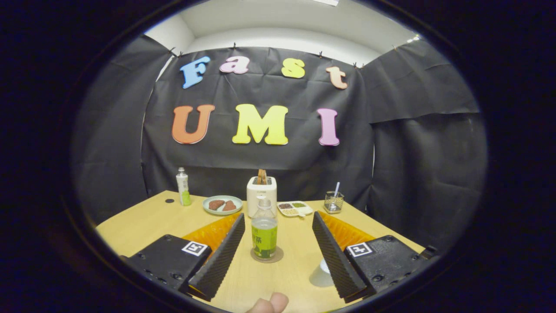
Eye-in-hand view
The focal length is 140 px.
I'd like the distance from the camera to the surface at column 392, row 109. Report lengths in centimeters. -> Maybe 72.5 centimeters.
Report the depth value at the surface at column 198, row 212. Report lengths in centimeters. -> About 50.5 centimeters from the camera.
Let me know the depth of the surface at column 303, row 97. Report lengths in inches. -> 35.6 inches.
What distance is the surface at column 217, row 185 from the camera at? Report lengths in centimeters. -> Somewhere near 77.9 centimeters.
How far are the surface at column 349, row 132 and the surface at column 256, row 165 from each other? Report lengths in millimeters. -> 726 millimeters
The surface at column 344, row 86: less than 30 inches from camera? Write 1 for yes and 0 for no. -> 0
